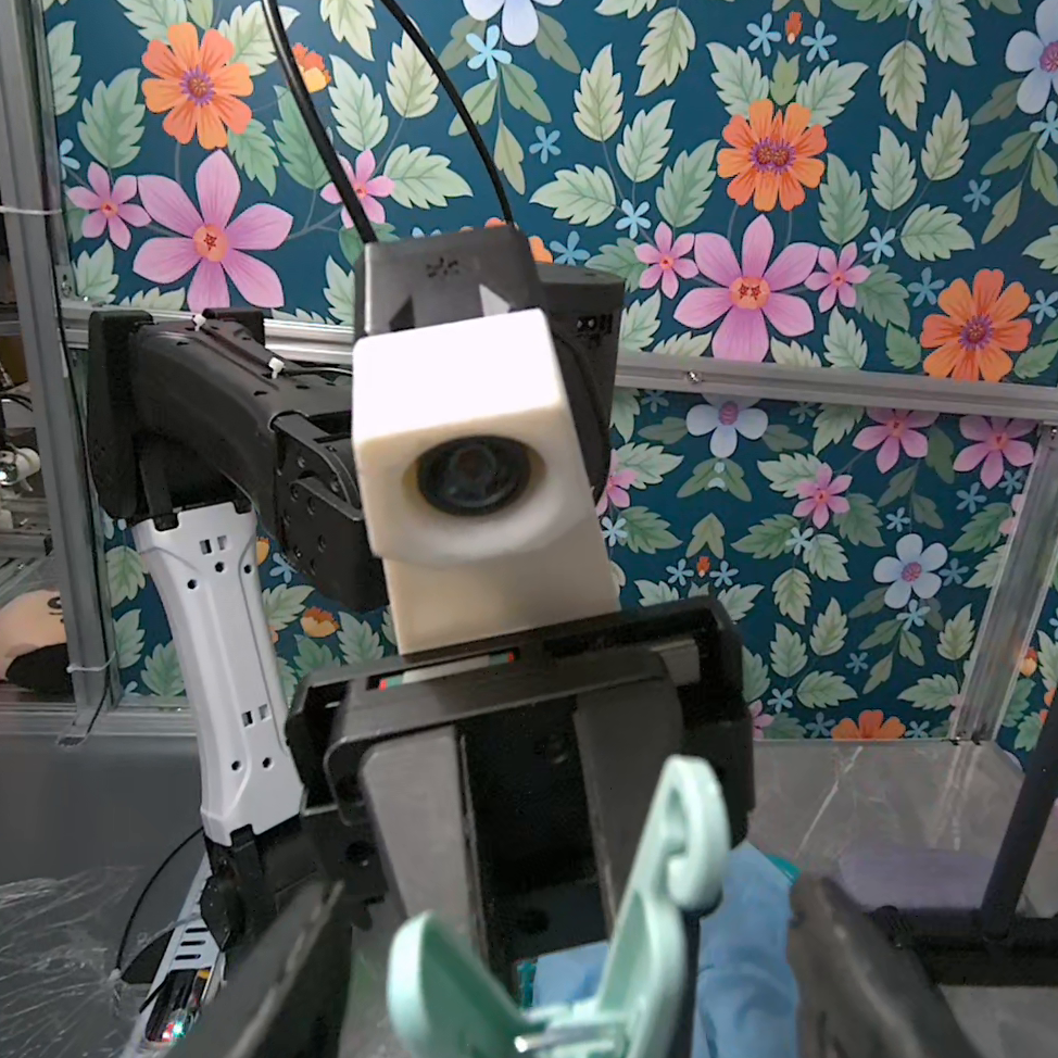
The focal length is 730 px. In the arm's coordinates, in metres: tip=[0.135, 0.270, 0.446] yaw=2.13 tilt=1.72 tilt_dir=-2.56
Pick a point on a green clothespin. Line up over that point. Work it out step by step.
Green clothespin: pixel (555, 1042)
Where the gripper would land: (544, 997)
Error right in the picture ≈ 0.001 m
Error up in the picture ≈ -0.006 m
Picture right, in the arm's axes = (cos(yaw), sin(yaw)) = (cos(2.13), sin(2.13)) = (-0.531, 0.848)
Picture up, in the arm's axes = (-sin(yaw), cos(yaw)) = (-0.848, -0.531)
Move = error right * picture right + error up * picture up = 0.001 * (-0.531, 0.848) + (-0.006) * (-0.848, -0.531) = (0.005, 0.004) m
Goal = tip + move = (0.135, 0.270) + (0.005, 0.004) = (0.140, 0.274) m
Length of the move = sqrt(0.005^2 + 0.004^2) = 0.006 m
Lined up already (within 0.02 m)? 0.006 < 0.02, so yes
